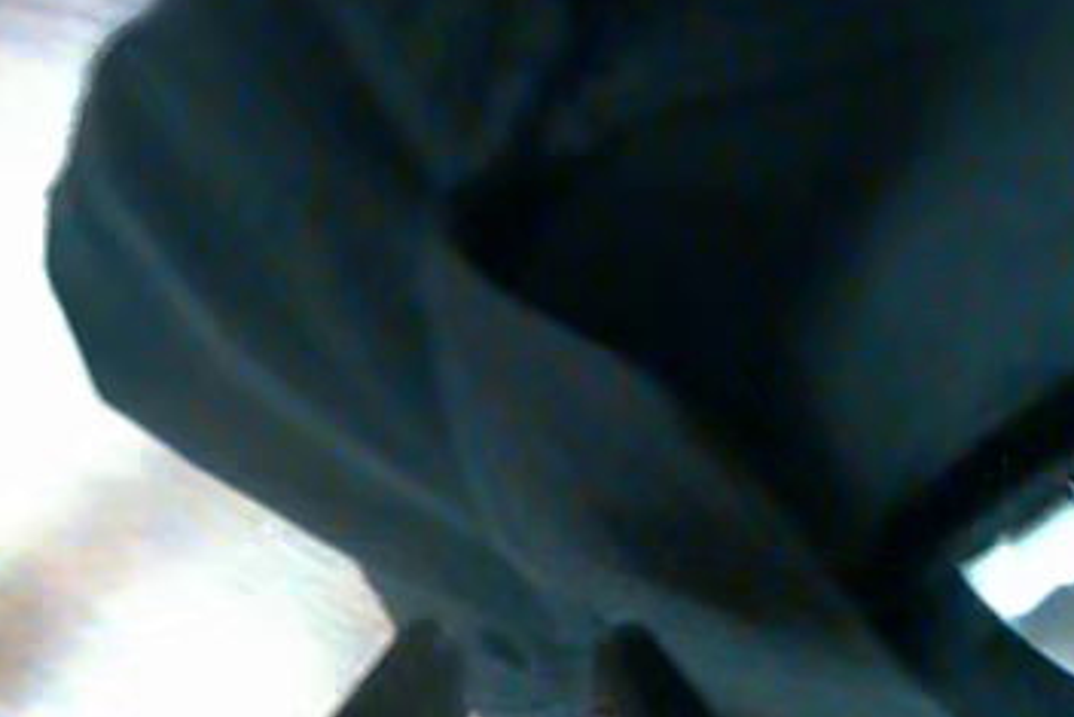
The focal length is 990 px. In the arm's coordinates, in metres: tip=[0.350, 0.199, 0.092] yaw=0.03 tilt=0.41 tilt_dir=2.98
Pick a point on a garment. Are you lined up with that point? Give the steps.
Garment: pixel (846, 44)
Where the gripper would land: (740, 331)
Offset right in the picture ≈ 0.019 m
Offset up in the picture ≈ 0.055 m
Picture right, in the arm's axes = (cos(yaw), sin(yaw)) = (cos(0.03), sin(0.03)) = (1.000, 0.030)
Picture up, in the arm's axes = (-sin(yaw), cos(yaw)) = (-0.030, 1.000)
Move = offset right × picture right + offset up × picture up = 0.019 × (1.000, 0.030) + 0.055 × (-0.030, 1.000) = (0.017, 0.056) m
New position = tip + move = (0.350, 0.199) + (0.017, 0.056) = (0.367, 0.255) m
Length of the move = √(0.017² + 0.056²) = 0.059 m
Lined up (within 0.02 m)? 0.059 ≥ 0.02, so no
